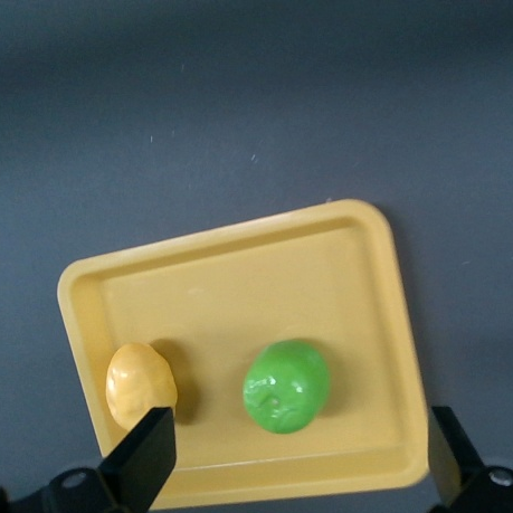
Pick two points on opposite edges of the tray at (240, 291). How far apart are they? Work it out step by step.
Real size ≈ 26.3 cm
Edge pixels: (216, 229), (278, 499)
Size in pixels = √((278 - 216)² + (499 - 229)²) = 277 px
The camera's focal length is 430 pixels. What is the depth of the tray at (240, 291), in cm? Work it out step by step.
Depth = focal length × real size / size in pixels = 430 × 26.3 / 277 = 40.8 cm
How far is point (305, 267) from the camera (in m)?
0.401
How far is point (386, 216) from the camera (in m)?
0.385
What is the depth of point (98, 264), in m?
0.411
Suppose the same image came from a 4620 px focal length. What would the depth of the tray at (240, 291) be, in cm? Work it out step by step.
Depth = focal length × real size / size in pixels = 4620 × 26.3 / 277 = 438.6 cm
